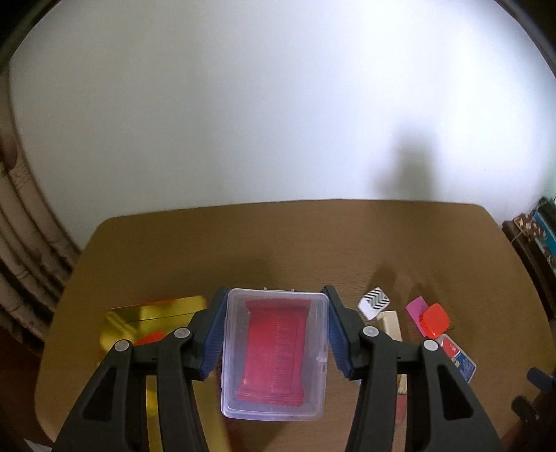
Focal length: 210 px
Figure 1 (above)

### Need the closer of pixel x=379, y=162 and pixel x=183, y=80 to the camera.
pixel x=183, y=80

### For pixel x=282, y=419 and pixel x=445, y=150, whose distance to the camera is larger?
pixel x=445, y=150

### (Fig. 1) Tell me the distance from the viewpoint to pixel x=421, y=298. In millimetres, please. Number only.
296

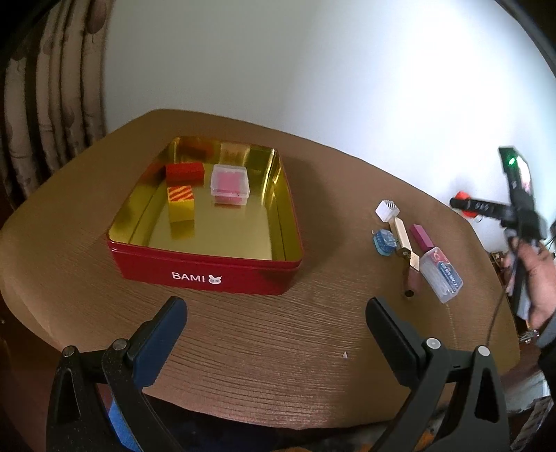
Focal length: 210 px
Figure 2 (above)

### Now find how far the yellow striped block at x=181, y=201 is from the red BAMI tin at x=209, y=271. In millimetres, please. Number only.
107

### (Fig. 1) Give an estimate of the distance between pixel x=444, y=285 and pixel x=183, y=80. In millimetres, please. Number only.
632

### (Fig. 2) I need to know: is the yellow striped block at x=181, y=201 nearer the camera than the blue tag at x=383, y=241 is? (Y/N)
Y

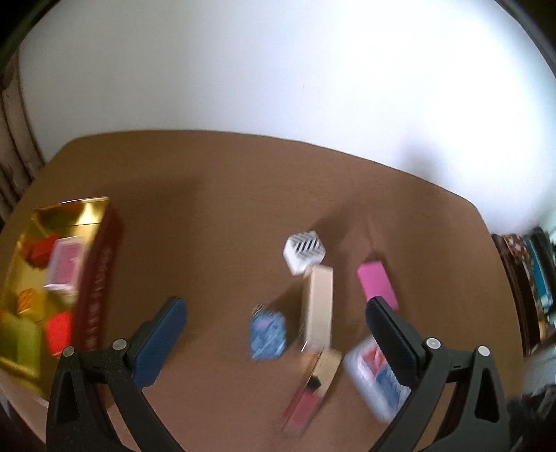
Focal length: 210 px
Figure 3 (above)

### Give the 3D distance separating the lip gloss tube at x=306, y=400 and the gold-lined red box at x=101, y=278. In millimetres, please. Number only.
253

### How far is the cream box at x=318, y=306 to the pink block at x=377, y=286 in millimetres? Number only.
95

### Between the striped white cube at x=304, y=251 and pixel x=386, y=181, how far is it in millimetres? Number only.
317

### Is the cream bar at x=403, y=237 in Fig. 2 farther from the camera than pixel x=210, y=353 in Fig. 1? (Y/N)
Y

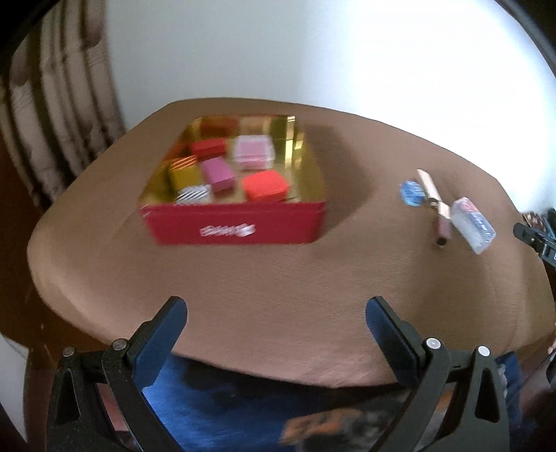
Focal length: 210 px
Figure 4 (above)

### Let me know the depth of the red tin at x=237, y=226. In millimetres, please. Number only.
207

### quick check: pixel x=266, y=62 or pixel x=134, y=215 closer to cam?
pixel x=134, y=215

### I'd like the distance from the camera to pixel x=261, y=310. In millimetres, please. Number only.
185

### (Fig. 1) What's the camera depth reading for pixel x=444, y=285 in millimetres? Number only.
315

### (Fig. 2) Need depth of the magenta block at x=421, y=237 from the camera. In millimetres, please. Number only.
375

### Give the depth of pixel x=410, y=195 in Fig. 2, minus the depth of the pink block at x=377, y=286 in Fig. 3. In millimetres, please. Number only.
283

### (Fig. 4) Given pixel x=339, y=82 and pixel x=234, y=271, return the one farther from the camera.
pixel x=339, y=82

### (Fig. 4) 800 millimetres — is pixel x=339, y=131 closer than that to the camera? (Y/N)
Y

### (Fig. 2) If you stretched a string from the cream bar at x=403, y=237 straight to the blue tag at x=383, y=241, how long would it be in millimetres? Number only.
62

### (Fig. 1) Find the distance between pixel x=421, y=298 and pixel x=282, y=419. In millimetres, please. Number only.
332

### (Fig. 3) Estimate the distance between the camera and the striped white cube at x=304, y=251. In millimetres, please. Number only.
253

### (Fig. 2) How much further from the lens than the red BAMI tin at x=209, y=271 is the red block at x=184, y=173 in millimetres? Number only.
115

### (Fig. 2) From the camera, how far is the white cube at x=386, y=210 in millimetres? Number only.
383

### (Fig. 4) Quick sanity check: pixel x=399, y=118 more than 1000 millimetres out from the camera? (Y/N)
N

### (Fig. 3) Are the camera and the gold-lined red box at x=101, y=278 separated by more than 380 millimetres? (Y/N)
N

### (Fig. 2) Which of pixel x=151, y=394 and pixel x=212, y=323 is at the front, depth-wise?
pixel x=151, y=394

